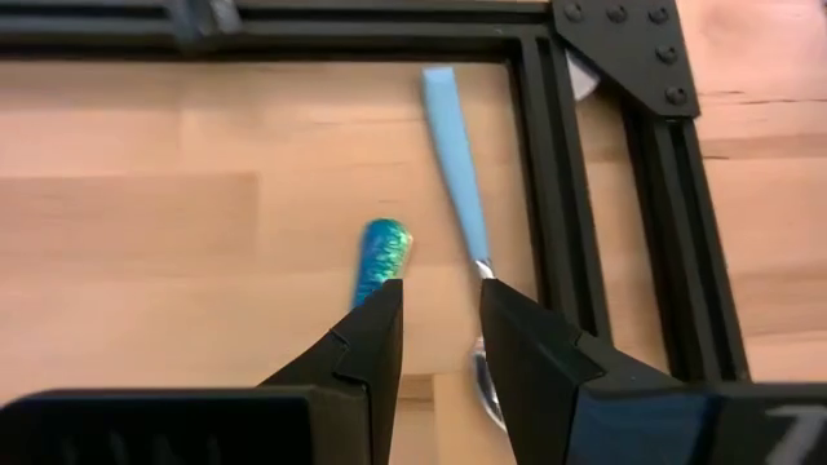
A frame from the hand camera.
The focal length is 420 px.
Does the hand show up to the right of the iridescent spoon at [381, 258] in the frame?
Yes.
Is the lateral offset of the teal-handled spoon at [455, 168] from the gripper's approach axis more than 0.8 cm?
Yes.
Judging by the image, which way, down or up, should the iridescent spoon at [381, 258] go to reach the teal-handled spoon at [455, 168]?
Up.
